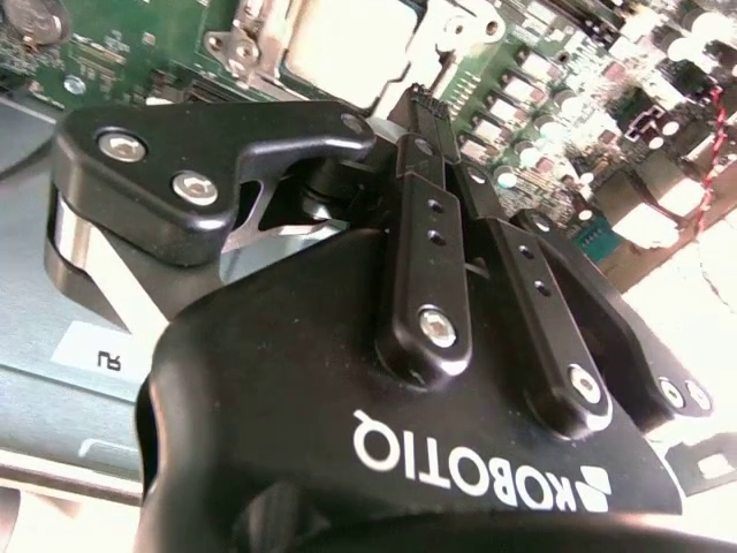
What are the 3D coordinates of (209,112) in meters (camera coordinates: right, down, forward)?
(-0.029, -0.030, 0.085)

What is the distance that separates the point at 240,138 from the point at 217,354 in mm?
45

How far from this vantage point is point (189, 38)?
18.3cm

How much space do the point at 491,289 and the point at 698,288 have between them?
151 mm

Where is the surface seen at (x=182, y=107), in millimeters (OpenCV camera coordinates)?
(-33, -30, 82)

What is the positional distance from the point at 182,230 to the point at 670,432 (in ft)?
0.292

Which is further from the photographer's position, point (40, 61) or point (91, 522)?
point (91, 522)

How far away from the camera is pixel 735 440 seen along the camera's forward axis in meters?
0.152

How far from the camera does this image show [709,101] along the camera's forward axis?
0.186 metres

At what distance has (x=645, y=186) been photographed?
0.206 m

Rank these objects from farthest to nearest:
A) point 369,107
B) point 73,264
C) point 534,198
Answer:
point 534,198, point 369,107, point 73,264

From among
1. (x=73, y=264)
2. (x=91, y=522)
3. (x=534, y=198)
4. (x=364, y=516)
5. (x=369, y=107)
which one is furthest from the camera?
(x=91, y=522)

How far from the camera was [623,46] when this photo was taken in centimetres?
16.1

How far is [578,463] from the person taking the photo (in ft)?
0.211

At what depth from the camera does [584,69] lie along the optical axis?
7.24 inches

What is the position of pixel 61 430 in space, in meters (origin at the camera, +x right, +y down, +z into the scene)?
(-0.088, 0.044, 0.130)

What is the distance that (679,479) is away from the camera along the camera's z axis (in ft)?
0.526

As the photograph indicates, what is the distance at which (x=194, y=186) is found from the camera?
71mm

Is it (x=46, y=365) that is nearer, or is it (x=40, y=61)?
(x=46, y=365)

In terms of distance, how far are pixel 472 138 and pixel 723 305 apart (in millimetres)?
120

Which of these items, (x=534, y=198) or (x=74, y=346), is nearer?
(x=74, y=346)

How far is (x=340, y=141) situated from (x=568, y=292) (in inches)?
2.37

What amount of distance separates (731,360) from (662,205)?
6.8cm
